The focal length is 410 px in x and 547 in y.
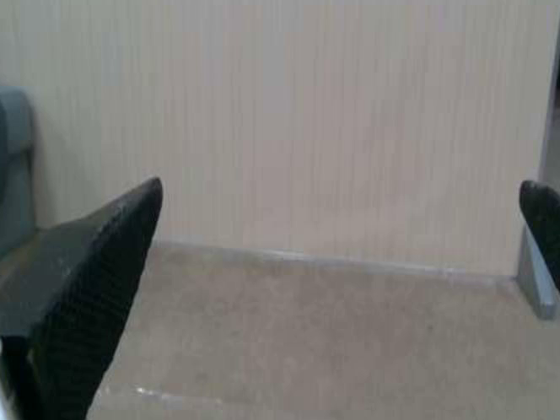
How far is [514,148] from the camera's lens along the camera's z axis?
0.882m

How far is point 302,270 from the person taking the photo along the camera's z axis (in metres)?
0.987

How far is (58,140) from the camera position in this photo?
105.7 centimetres

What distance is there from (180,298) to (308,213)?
33.2 cm

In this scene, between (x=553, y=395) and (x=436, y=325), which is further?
(x=436, y=325)

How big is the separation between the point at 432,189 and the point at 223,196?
1.662ft

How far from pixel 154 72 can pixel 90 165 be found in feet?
0.856

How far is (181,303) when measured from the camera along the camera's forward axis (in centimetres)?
86.9

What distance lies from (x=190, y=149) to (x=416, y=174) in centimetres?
54.5

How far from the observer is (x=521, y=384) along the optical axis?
0.686 metres

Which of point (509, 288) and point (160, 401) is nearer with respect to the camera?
point (160, 401)

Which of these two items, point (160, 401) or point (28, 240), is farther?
point (28, 240)

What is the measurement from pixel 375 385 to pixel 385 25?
21.68 inches

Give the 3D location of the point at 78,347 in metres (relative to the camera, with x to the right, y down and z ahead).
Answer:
(-0.041, 0.021, 0.088)

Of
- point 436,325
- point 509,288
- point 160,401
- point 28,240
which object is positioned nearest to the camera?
point 160,401

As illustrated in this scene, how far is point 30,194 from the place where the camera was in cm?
108.7

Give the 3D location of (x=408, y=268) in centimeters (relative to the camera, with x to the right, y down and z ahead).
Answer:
(31.9, 10.8, 100.2)

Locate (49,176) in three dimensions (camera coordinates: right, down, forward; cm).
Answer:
(-59.6, -6.7, 108.9)

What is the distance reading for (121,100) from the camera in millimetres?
1002

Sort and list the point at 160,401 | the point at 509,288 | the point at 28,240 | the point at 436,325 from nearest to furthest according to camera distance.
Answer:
the point at 160,401 < the point at 436,325 < the point at 509,288 < the point at 28,240

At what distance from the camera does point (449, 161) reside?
0.915m

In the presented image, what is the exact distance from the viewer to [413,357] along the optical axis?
74.6 cm

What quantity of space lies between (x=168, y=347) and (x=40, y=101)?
621 mm
